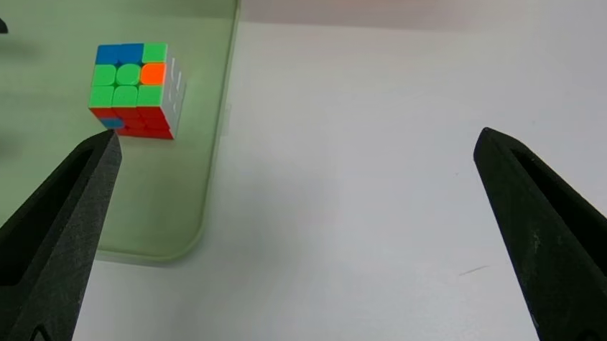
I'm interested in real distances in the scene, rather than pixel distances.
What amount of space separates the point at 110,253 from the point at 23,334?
303 mm

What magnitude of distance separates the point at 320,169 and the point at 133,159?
15.2 centimetres

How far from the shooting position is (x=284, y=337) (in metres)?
0.330

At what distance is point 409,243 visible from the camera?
1.170ft

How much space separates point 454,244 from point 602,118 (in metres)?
0.166

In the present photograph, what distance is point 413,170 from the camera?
37.7cm

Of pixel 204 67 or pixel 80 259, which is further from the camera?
pixel 204 67

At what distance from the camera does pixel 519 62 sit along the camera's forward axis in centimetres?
41.5

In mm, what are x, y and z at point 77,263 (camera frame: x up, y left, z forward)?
(-17, 42, 83)

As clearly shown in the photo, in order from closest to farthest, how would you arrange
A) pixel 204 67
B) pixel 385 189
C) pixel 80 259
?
pixel 80 259 → pixel 385 189 → pixel 204 67

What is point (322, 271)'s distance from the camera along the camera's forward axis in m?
0.347

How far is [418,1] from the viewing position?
1.435 feet

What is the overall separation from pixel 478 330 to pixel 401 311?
52mm

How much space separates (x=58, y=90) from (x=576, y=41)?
456mm

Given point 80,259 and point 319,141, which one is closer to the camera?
point 80,259

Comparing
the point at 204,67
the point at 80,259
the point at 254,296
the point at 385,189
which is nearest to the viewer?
the point at 80,259

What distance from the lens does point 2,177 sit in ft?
1.193

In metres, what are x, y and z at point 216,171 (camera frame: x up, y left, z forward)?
(-0.001, 0.071, 0.373)

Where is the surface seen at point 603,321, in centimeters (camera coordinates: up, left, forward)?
(-2.3, -4.5, 7.6)

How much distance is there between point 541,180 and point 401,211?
0.873 feet

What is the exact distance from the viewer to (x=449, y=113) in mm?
396

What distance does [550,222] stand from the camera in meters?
0.090

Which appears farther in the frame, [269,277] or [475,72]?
[475,72]
